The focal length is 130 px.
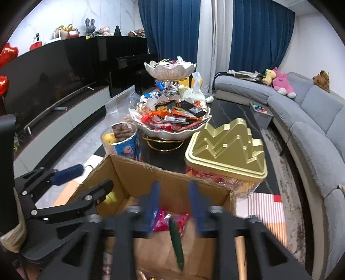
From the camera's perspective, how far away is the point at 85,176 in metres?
0.363

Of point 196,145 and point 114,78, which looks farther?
point 114,78

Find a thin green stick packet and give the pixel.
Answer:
(176, 241)

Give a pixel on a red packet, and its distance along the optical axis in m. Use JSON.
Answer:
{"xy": [164, 221], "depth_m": 0.244}

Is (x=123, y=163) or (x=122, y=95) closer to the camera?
(x=123, y=163)

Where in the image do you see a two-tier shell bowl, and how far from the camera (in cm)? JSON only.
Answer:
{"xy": [164, 133], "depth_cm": 36.6}

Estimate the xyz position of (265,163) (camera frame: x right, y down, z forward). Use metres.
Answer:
(0.225, 0.038, 0.273)

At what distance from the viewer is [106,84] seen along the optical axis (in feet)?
4.666

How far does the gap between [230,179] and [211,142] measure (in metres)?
0.098

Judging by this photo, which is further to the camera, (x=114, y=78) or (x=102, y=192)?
(x=114, y=78)

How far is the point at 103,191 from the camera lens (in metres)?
0.123

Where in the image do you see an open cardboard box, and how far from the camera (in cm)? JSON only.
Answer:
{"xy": [138, 174], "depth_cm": 23.3}

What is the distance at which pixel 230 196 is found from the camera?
0.578 feet

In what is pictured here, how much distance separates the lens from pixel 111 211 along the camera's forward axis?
0.853ft

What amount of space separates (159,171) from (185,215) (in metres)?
0.135

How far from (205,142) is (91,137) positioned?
132.3cm

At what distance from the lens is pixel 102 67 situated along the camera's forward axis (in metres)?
1.247

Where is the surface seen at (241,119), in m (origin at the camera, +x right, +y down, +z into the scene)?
(0.142, -0.060, 0.252)

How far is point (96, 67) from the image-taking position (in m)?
1.244

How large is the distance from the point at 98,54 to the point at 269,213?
6.552ft

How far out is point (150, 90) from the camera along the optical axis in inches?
86.03

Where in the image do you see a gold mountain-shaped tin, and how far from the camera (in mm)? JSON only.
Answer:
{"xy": [226, 146], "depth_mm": 266}
